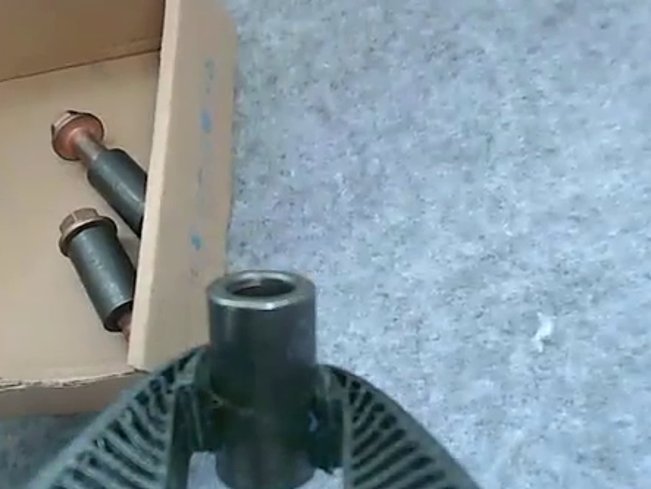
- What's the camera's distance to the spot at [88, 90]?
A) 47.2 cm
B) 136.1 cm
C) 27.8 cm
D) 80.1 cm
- C
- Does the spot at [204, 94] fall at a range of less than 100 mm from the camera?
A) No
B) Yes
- A
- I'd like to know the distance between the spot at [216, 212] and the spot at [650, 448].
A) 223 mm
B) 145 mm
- B
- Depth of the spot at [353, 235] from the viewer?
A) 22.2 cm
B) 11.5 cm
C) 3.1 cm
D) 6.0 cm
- A
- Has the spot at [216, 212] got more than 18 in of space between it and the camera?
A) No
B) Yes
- A
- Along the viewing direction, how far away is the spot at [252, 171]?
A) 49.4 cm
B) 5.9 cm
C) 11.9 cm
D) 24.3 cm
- D
